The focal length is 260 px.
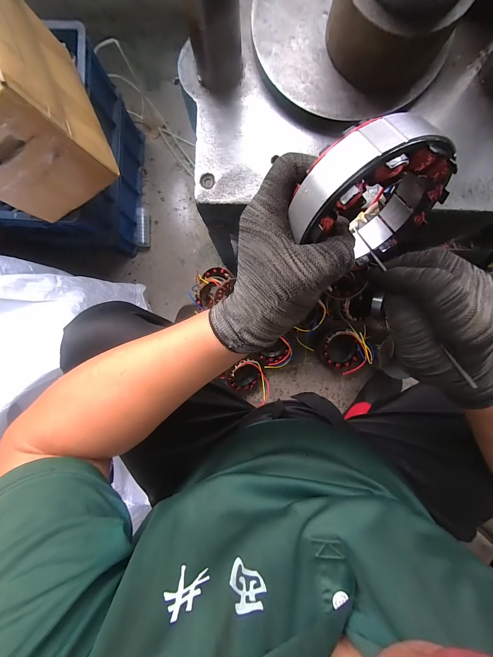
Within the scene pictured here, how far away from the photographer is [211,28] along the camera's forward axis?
30.4cm

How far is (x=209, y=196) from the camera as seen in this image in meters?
0.374

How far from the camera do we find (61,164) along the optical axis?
43.3 centimetres

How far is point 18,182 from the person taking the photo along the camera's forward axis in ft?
1.385

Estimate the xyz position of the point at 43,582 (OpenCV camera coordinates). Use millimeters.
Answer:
(-123, 154, 156)

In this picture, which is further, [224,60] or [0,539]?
[224,60]

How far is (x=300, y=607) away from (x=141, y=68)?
3.896 feet

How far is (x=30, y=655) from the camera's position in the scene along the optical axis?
130 millimetres

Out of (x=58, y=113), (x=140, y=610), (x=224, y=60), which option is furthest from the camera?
(x=58, y=113)

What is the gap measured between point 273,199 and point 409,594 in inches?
12.13

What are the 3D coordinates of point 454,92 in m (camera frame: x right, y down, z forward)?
(0.292, -0.332, 0.362)

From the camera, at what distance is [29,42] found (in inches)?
15.28

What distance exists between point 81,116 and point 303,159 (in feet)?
1.601

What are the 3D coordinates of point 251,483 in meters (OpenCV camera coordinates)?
(0.005, 0.167, 0.277)

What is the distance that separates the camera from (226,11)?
291 mm

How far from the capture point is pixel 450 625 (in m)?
0.177

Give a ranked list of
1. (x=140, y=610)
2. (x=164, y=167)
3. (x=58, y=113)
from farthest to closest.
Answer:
(x=164, y=167) > (x=58, y=113) > (x=140, y=610)

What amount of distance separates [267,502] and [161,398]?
0.153 metres

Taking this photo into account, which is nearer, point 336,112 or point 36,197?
point 336,112

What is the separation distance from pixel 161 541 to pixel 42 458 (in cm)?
12.5

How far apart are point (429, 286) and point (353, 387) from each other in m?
0.712

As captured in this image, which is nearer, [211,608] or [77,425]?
[211,608]

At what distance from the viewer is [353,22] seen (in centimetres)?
28.5
